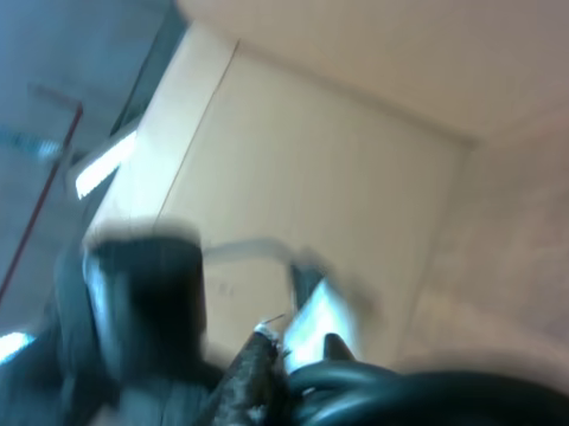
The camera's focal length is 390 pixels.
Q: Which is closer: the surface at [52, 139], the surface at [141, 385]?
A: The surface at [141, 385].
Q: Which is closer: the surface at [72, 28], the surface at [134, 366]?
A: The surface at [134, 366].
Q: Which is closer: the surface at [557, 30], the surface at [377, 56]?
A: The surface at [557, 30].
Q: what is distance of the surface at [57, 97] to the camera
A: 86 in.
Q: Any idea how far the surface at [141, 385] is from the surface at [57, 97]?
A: 95 in.
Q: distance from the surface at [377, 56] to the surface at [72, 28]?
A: 83 in.
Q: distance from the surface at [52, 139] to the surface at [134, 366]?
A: 93 in.
